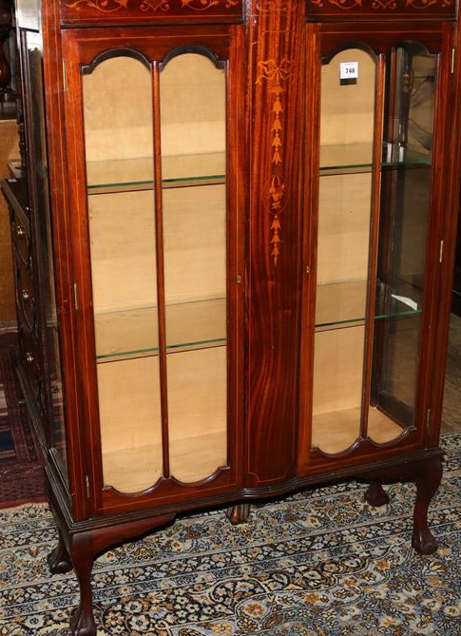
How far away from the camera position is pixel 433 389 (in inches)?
95.5

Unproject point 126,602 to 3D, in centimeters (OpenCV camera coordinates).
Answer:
(-27, 74, 238)

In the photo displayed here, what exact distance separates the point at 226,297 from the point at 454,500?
1.20 metres

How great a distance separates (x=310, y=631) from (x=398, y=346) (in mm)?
756

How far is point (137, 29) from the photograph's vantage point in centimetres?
185

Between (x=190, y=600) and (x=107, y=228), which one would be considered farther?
(x=190, y=600)

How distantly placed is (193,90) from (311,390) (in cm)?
80

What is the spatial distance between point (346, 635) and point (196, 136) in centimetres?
127

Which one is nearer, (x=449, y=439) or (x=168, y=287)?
(x=168, y=287)

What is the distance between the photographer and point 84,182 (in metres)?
1.92

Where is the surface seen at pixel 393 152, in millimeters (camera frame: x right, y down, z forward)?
(400, -404, 2203)

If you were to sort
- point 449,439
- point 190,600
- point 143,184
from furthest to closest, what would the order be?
point 449,439 > point 190,600 > point 143,184

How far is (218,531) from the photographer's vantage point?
2.70 m

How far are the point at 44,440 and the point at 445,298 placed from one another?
1154mm

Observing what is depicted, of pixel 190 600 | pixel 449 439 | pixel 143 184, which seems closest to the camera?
pixel 143 184

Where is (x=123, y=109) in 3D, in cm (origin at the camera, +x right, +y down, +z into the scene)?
(-23, -44, 193)

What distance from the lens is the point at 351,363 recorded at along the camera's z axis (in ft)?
7.77

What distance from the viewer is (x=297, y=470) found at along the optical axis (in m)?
2.34

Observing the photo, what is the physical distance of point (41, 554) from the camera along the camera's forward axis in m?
2.59

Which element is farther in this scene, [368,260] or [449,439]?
[449,439]

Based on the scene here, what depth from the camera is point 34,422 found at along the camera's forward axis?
289 cm

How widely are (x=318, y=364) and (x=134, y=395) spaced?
0.49 m

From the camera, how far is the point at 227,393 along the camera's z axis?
223cm
